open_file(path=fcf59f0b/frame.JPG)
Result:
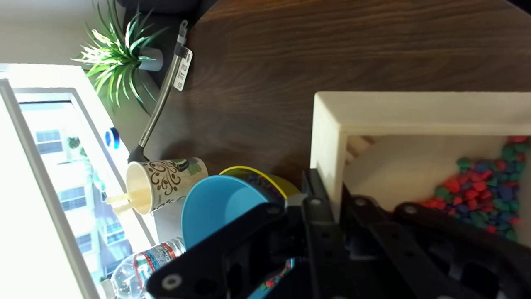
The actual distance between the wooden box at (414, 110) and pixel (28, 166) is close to 1567 mm.
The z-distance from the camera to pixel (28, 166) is 1281 mm.
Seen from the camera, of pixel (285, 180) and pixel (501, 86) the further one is pixel (285, 180).
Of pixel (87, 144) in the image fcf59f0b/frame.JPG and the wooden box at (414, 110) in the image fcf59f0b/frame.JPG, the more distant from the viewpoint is pixel (87, 144) in the image fcf59f0b/frame.JPG.
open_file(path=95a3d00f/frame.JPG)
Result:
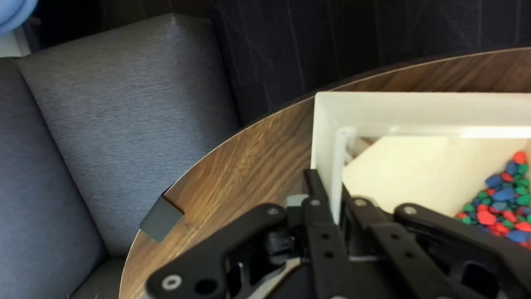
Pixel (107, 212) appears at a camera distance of 1249 mm.
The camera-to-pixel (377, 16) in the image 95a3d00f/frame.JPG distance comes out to 1105 mm.
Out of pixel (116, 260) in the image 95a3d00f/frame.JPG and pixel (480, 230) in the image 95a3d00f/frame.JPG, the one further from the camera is pixel (116, 260) in the image 95a3d00f/frame.JPG.
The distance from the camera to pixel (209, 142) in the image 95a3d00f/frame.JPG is 1100 mm.
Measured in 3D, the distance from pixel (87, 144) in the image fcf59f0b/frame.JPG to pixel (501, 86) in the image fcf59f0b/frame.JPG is 1977 mm.
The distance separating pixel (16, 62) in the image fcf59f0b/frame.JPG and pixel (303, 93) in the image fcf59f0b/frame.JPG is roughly 1725 mm.
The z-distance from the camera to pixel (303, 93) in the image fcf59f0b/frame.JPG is 401 mm.
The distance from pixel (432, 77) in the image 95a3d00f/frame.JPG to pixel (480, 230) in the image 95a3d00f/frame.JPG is 115 mm.
